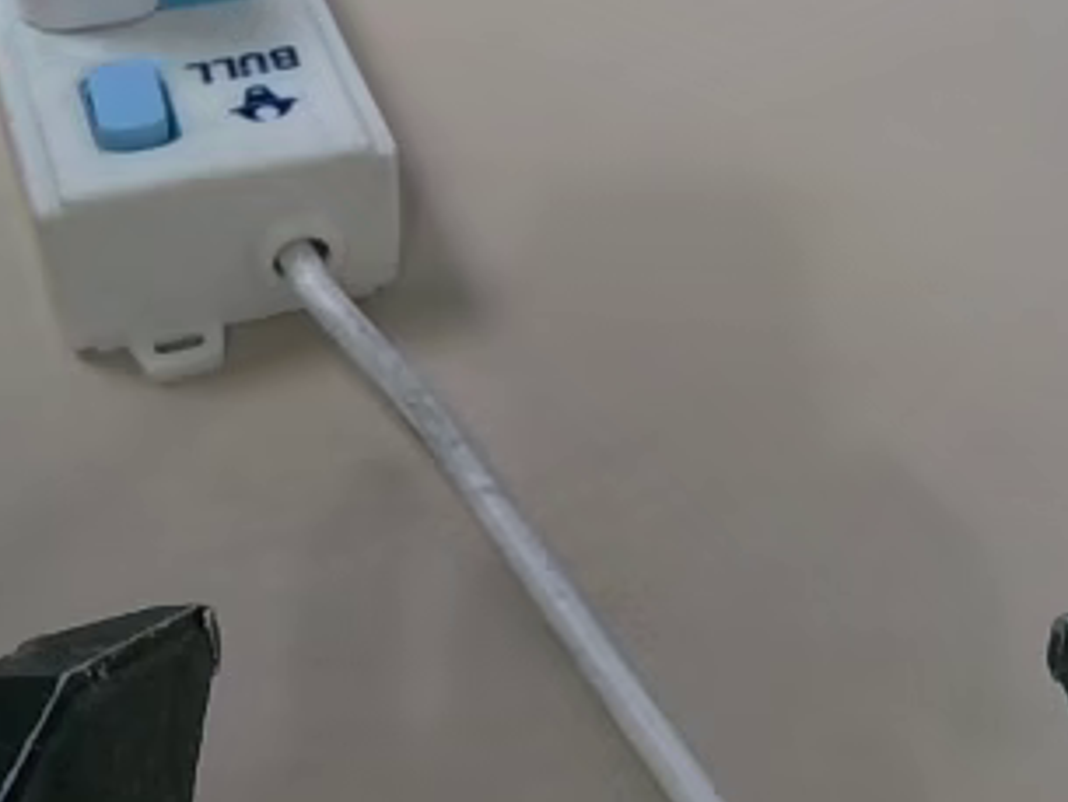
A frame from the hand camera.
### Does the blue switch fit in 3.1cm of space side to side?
Yep

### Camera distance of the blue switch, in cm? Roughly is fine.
22cm

